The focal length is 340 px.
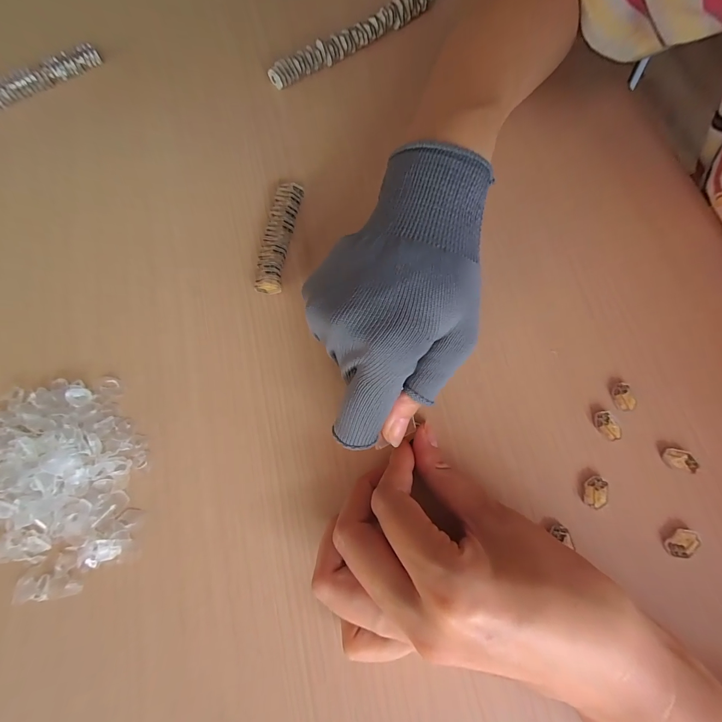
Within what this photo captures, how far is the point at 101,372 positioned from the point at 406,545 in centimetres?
20.3

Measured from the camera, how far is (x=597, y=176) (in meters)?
0.249

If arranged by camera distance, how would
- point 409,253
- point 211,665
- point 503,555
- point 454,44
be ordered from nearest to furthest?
point 503,555 → point 409,253 → point 211,665 → point 454,44

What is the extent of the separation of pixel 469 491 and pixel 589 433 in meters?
0.084

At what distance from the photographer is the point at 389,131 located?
0.263 metres

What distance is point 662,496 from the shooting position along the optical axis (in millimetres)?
179

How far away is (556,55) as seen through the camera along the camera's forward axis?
231 millimetres

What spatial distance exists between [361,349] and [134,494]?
0.153 metres

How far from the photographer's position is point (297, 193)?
0.761 feet

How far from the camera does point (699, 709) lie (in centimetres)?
11.7

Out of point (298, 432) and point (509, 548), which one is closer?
point (509, 548)

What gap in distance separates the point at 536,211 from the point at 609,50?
0.367ft

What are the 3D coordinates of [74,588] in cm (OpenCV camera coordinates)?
(-14.6, 11.6, 17.4)

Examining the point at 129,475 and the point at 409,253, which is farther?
the point at 129,475

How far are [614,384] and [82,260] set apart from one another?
35.6 centimetres

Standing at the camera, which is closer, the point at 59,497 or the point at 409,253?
the point at 409,253

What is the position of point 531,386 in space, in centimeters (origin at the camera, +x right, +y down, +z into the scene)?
(10.1, 1.5, 20.3)

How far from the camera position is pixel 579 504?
7.10 inches

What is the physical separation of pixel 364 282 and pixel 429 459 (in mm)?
93

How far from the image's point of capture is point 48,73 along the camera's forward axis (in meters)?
0.270

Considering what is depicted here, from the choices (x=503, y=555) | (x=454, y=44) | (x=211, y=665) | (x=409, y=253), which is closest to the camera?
(x=503, y=555)

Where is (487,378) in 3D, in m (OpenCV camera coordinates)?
(0.077, 0.010, 0.208)

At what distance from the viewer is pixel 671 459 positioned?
0.598 ft
